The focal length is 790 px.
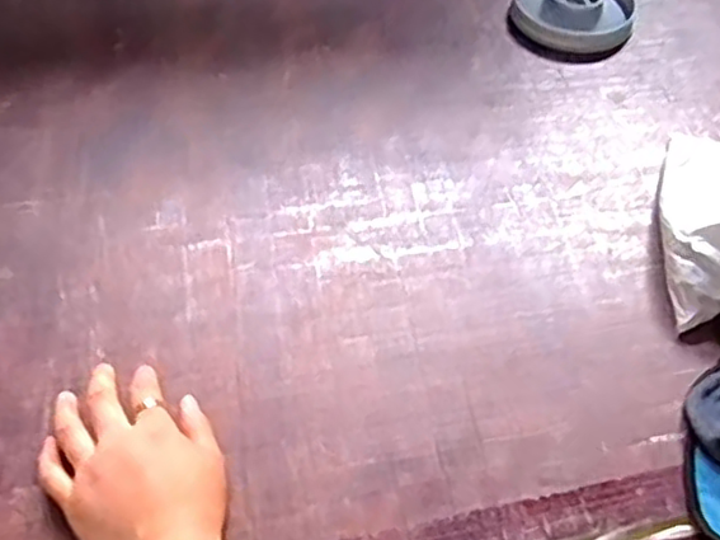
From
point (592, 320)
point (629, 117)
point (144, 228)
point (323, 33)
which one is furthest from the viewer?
point (323, 33)

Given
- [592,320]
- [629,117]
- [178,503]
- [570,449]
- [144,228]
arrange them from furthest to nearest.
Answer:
[629,117] > [144,228] > [592,320] > [570,449] > [178,503]

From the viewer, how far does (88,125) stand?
78.6cm

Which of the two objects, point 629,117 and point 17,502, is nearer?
point 17,502

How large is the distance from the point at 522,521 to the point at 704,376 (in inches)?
7.36

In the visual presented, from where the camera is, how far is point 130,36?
871mm

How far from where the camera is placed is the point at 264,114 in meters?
0.794

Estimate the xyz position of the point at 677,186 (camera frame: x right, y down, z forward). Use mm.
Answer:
(278, -73, 658)

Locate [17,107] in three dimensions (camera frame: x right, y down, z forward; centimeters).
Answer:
(-31.5, -15.2, 80.4)

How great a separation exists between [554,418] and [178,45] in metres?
0.563

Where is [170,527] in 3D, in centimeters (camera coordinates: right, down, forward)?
(-10.6, 14.9, 47.4)

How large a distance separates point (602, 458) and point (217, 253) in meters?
0.346

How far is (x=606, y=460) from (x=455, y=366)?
13.1cm

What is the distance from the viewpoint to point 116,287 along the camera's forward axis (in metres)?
0.659

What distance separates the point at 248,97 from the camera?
2.670ft

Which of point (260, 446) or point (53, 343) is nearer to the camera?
point (260, 446)

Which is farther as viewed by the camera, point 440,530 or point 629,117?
point 629,117

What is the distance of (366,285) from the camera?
0.643m

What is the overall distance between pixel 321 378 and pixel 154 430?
0.127m

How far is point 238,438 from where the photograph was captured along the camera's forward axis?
1.854ft

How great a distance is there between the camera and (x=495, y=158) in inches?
28.93

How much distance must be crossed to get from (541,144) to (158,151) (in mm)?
356

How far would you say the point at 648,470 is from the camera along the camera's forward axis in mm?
528
